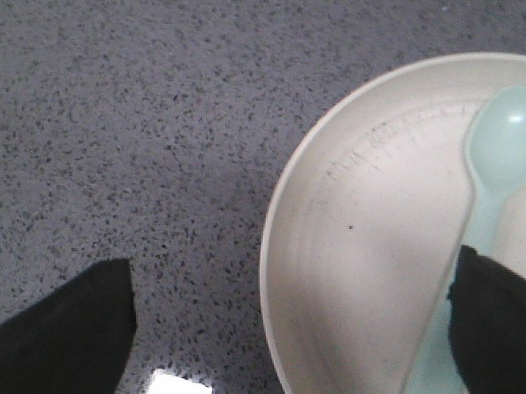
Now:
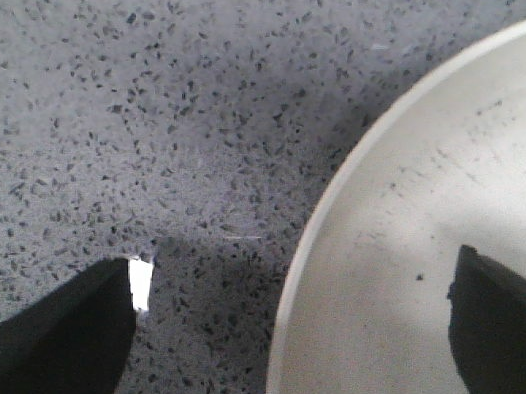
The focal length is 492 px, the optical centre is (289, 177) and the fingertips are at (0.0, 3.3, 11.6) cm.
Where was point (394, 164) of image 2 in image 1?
[327, 160]
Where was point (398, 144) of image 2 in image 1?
[326, 148]
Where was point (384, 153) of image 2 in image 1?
[318, 153]
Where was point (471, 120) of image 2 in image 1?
[369, 134]
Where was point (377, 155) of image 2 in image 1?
[314, 153]
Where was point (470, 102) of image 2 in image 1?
[366, 123]
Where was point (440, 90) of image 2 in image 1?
[344, 114]
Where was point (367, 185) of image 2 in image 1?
[311, 171]
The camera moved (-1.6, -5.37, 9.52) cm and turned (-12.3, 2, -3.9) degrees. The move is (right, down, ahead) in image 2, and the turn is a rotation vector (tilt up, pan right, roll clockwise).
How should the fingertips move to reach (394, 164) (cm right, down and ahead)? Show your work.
Match in image 1: (327, 160)
Lens distortion: small
Without the rotation = (327, 160) rotated by (12.3, -2, 3.9) degrees = (315, 54)
Disparity in y = 54 − 164 = -110 px
Pixels from centre = 54 − 177 = -123 px
Depth = (focal length × move down − pixels from centre × move ahead) / disparity = (492 × (-5.37) − (-123) × 9.52) / (-110) = (-2642.04 − (-1170.96)) / (-110) = -1471.08 / (-110) = 13.4 cm
Right of the camera = (x − centre x) × depth / focal length = (394 − 289) × 13.4 / 492 = 2.9 cm
Down from the camera = (y − centre y) × depth / focal length = (164 − 177) × 13.4 / 492 = -0.4 cm
Offset = (right, down, depth) − fingertips = (2.9, -0.4, 13.4) − (0.0, 3.3, 11.6) = (2.9, -3.7, 1.8) cm
Would the fingertips close on that exact spot? no
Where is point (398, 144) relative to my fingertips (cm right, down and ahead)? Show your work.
Match in image 1: (326, 148)
Lens distortion: small
Without the rotation = (326, 148) rotated by (12.3, -2, 3.9) degrees = (315, 41)
Disparity in y = 41 − 144 = -103 px
Pixels from centre = 41 − 177 = -136 px
Depth = (focal length × move down − pixels from centre × move ahead) / disparity = (492 × (-5.37) − (-136) × 9.52) / (-103) = (-2642.04 − (-1294.72)) / (-103) = -1347.32 / (-103) = 13.1 cm
Right of the camera = (x − centre x) × depth / focal length = (398 − 289) × 13.1 / 492 = 2.9 cm
Down from the camera = (y − centre y) × depth / focal length = (144 − 177) × 13.1 / 492 = -0.9 cm
Offset = (right, down, depth) − fingertips = (2.9, -0.9, 13.1) − (0.0, 3.3, 11.6) = (2.9, -4.2, 1.5) cm
Would the fingertips close on that exact spot? no
